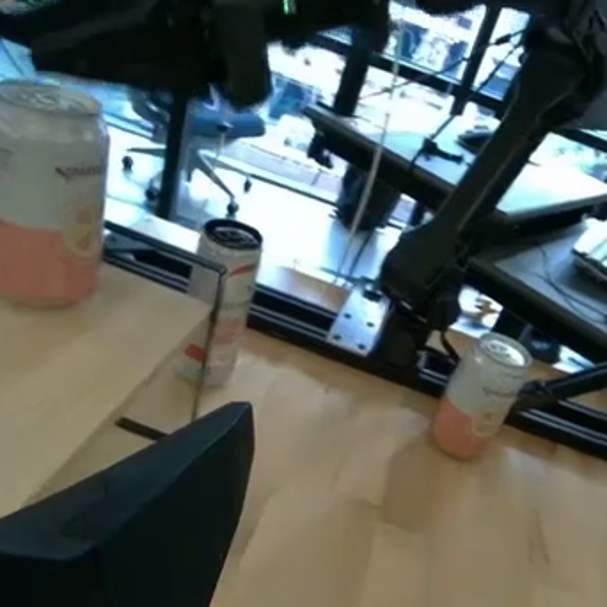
The red cylindrical beverage can at (492,370) has a width of 6.4 centimetres.
The image puts the red cylindrical beverage can at (492,370) at a depth of 54.4 centimetres.
End to end, the red cylindrical beverage can at (492,370) spans about 13.3 centimetres.
